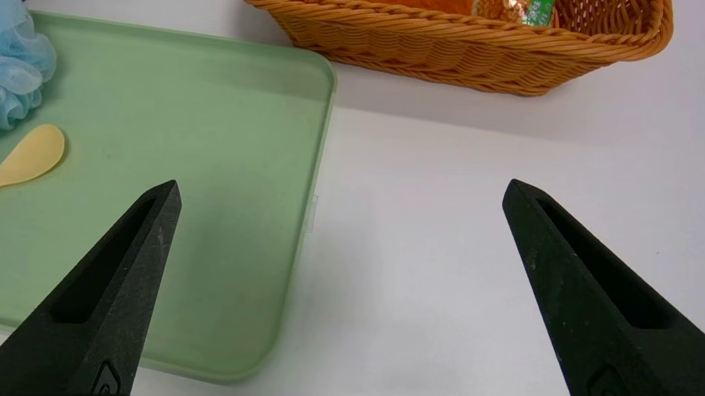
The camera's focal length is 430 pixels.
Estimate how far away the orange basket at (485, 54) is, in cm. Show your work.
Real span ≈ 26.3 cm
Edges: (287, 34), (671, 34)
Span in pixels = 671 - 287 = 384 px
Depth = focal length * real span / span in pixels = 430 * 26.3 / 384 = 29.5 cm
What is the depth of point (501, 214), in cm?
31.4
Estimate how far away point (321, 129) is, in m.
0.345
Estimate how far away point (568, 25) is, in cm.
35.2
